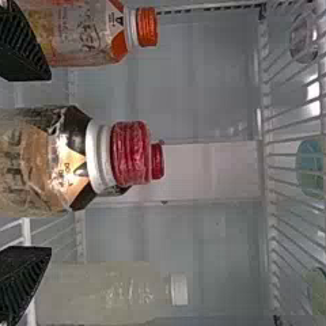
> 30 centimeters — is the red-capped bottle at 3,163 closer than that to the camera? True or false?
True
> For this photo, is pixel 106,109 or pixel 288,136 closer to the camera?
pixel 288,136
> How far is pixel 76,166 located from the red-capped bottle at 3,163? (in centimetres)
3.5
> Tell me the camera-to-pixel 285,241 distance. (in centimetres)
39.6
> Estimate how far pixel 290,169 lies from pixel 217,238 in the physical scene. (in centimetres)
17.3
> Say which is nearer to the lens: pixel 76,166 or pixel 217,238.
pixel 76,166
